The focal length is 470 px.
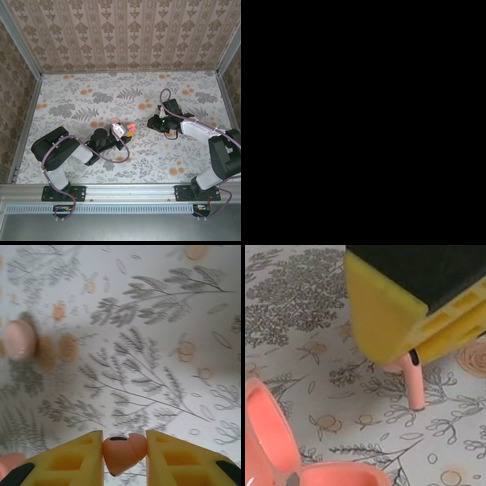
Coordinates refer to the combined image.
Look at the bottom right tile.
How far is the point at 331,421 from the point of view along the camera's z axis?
0.244 meters

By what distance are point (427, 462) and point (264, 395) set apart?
14.1cm

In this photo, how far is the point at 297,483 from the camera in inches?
3.40

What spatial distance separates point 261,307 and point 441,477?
19.1 centimetres

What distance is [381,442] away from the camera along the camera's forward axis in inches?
9.09

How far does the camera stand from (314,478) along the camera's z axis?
95mm

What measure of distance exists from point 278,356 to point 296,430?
0.067 m

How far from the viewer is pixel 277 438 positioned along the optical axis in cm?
9.6

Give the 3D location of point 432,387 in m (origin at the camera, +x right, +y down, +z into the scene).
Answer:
(0.037, 0.012, 0.266)

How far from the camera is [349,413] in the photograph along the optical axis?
24.8 centimetres

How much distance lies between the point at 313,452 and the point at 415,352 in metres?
0.083

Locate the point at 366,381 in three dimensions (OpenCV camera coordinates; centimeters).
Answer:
(0.0, 0.9, 27.0)

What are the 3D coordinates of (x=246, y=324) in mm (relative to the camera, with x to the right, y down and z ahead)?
(-82, -28, 321)

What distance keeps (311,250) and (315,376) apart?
0.183 meters

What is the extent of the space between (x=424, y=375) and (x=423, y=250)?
0.470 ft

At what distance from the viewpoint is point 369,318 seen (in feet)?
0.511

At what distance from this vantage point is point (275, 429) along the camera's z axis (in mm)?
97

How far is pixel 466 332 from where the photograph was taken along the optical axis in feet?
0.606
